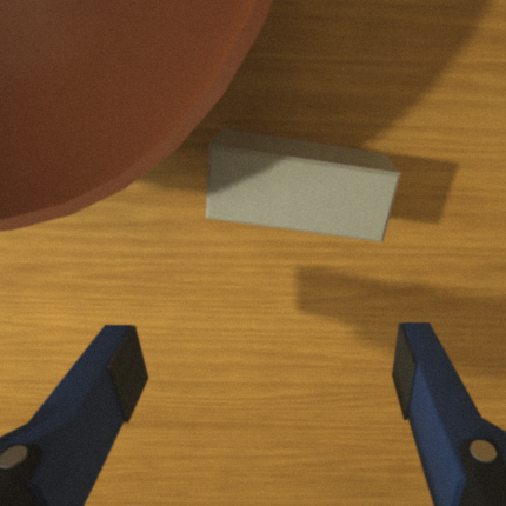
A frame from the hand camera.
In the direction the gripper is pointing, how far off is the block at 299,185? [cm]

About 3.2cm

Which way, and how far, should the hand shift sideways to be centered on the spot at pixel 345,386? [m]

0.032m right

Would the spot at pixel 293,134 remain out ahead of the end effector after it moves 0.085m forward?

Nope

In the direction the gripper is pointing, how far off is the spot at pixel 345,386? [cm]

About 6.1cm

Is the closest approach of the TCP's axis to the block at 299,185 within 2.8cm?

Nope

